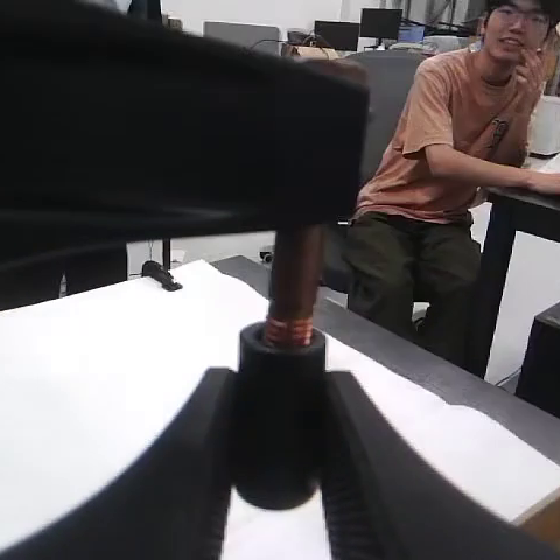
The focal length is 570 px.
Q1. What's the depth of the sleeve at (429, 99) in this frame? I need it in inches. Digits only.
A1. 59.7

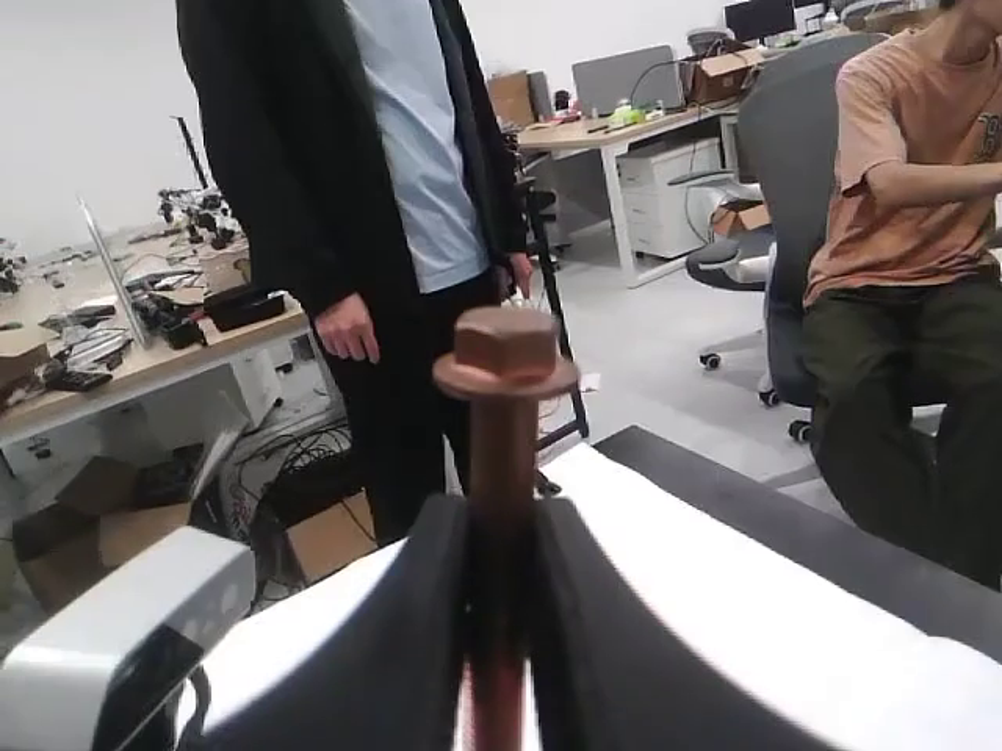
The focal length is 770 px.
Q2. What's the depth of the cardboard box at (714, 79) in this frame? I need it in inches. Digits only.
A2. 131.9

